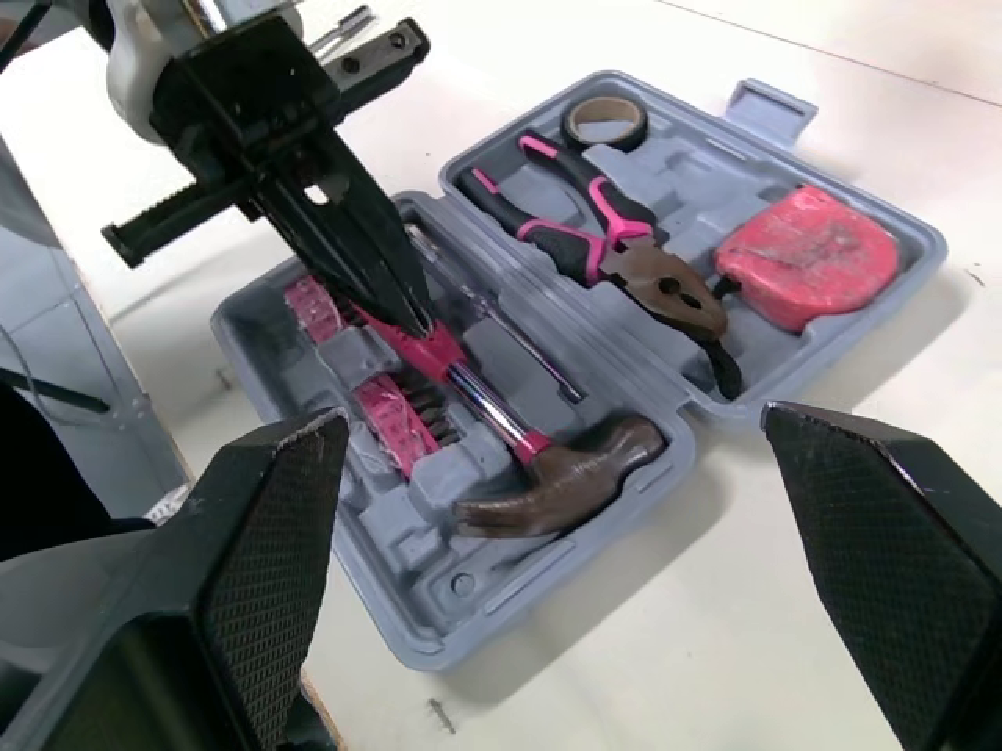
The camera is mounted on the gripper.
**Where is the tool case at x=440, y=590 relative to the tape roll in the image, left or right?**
left

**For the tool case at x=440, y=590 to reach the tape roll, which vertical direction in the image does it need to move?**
up

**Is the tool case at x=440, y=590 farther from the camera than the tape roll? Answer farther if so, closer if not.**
closer

